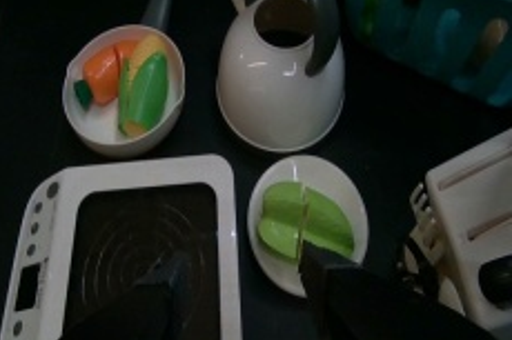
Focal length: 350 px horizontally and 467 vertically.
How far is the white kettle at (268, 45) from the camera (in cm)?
29.3
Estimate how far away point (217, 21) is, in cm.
39.0
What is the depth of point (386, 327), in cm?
8.3
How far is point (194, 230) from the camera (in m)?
0.264
